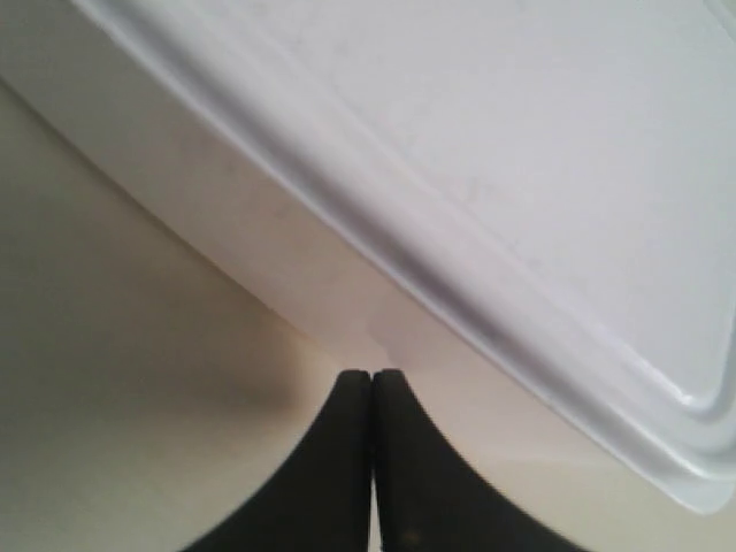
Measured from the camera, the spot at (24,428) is 11.3cm away.
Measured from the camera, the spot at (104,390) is 12.3cm away.
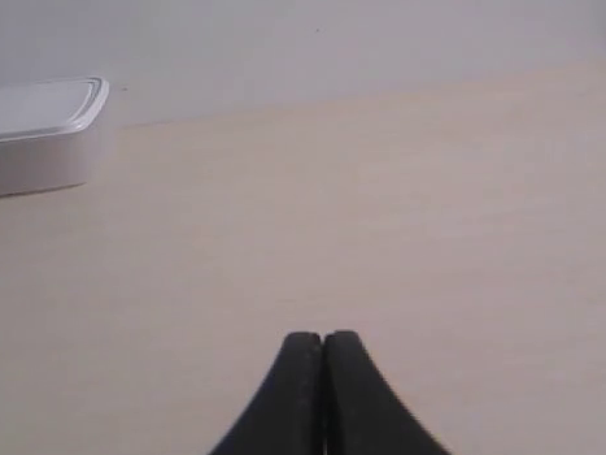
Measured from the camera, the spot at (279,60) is 68.7cm away.
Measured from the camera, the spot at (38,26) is 65.2cm away.
